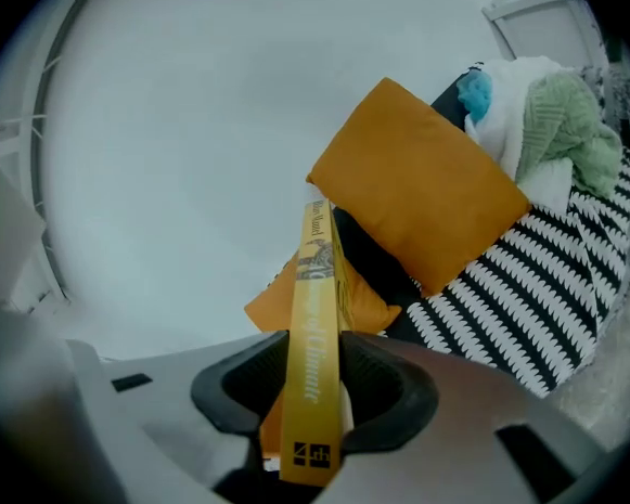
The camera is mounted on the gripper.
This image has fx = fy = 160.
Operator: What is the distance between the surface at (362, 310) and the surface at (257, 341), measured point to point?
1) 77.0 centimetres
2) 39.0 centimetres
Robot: 2
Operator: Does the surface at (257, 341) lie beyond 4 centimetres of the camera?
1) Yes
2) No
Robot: 1
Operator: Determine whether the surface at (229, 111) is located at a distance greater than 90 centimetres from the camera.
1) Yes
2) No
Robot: 2
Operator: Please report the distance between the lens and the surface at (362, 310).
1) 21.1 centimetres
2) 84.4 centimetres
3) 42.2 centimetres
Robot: 3
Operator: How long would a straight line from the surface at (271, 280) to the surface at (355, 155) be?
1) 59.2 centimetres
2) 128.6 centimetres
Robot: 1
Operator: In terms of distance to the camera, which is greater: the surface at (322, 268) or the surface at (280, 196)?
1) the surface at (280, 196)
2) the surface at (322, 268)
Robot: 1
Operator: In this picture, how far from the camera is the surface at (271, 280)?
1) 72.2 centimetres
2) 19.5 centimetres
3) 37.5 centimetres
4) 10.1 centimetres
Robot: 1
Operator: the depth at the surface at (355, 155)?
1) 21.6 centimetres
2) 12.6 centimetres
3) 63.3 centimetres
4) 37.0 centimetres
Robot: 4
